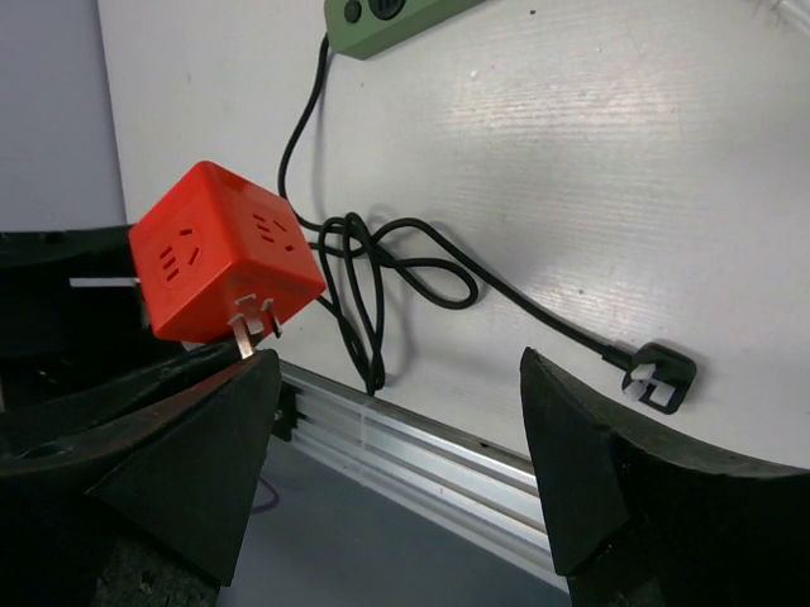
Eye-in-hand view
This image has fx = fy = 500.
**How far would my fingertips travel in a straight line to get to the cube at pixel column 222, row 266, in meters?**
0.093 meters

